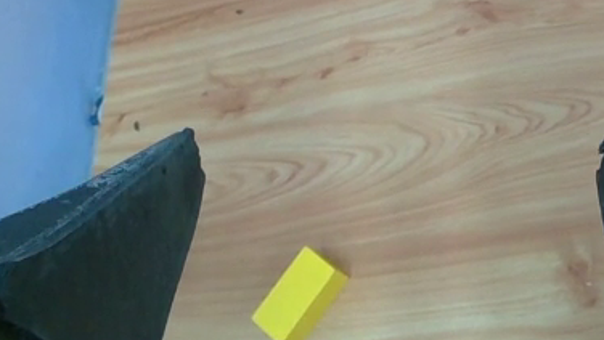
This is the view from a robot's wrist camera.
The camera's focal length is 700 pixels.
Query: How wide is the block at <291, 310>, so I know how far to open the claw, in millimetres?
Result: approximately 31 mm
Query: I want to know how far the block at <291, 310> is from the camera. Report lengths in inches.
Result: approximately 15.1 in
